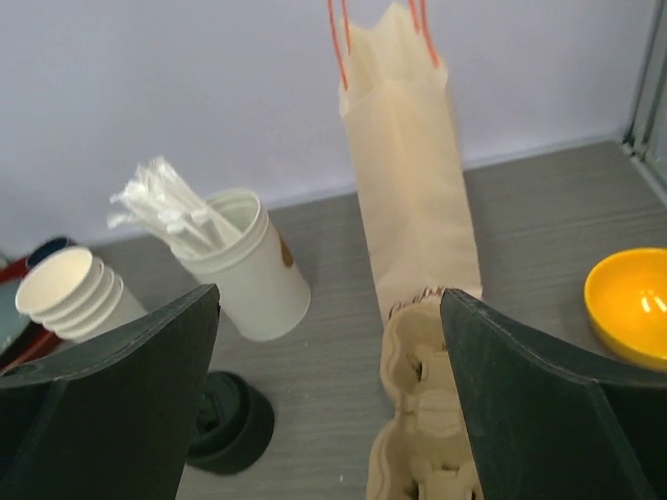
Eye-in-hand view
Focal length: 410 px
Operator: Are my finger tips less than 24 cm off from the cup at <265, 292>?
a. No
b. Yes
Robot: a
